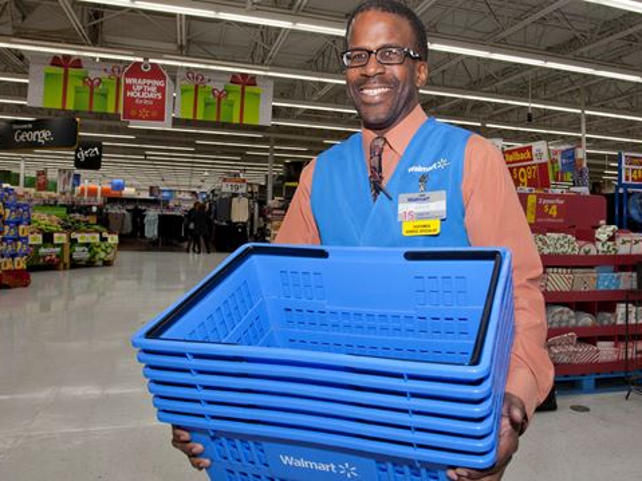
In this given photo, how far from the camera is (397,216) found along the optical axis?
1090 mm

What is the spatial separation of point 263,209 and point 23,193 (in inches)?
339

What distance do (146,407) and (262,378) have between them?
3.08 metres

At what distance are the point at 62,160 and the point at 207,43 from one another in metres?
21.6

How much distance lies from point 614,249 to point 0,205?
860cm

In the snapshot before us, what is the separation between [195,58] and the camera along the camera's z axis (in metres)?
10.4

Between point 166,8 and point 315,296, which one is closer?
point 315,296

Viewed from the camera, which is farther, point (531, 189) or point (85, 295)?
point (85, 295)

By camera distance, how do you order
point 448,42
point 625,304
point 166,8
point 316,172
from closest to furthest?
1. point 316,172
2. point 625,304
3. point 166,8
4. point 448,42

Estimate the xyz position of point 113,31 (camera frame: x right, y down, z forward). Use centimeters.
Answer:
(-464, -466, 1148)

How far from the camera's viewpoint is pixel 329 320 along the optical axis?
1058 millimetres

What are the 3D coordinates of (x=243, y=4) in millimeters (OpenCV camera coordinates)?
(-1267, -3829, 8472)

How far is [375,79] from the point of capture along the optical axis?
1129 mm

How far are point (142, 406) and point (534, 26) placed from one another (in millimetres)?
11844

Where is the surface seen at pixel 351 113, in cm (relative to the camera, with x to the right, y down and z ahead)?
(101, -424, 1759)

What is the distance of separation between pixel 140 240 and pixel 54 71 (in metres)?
16.1

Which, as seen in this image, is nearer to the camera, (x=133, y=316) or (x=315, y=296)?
(x=315, y=296)

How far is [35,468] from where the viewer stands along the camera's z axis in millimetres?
2495

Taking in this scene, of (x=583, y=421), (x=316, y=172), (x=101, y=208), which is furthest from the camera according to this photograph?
(x=101, y=208)

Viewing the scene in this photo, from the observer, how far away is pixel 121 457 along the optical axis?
267 cm

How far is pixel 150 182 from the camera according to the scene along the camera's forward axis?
153 ft

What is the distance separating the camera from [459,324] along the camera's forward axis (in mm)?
944

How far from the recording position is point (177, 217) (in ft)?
73.6
